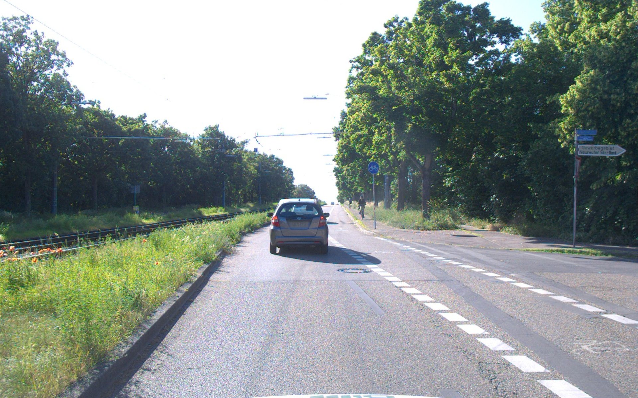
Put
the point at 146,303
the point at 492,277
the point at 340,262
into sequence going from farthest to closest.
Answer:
1. the point at 340,262
2. the point at 492,277
3. the point at 146,303

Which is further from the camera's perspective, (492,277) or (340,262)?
(340,262)

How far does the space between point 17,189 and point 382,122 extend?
34.4 metres

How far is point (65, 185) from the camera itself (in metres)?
52.1

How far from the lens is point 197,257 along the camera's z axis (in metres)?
11.1

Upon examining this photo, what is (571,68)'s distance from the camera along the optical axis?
25181mm

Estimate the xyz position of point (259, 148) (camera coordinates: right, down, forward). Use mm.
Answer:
(-5867, -4093, 48191)

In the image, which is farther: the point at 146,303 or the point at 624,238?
the point at 624,238

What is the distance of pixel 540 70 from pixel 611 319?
19672 millimetres

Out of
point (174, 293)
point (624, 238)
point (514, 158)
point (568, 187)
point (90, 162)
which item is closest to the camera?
point (174, 293)

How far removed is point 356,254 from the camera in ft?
48.3

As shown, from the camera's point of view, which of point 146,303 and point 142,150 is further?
point 142,150

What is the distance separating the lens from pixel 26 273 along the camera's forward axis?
7623 mm

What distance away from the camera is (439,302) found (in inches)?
310

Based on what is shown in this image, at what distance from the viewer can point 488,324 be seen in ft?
21.4

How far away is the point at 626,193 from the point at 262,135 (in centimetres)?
3402

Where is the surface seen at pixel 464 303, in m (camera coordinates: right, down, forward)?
(2.06, 1.50, 7.84)

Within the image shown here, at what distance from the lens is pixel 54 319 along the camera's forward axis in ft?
18.8

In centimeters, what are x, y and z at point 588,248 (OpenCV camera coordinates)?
(817, 157, 1656)

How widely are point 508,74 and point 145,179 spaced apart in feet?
203

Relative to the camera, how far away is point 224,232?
1626 cm

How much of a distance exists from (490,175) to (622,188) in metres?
8.76

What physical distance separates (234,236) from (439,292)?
11251mm
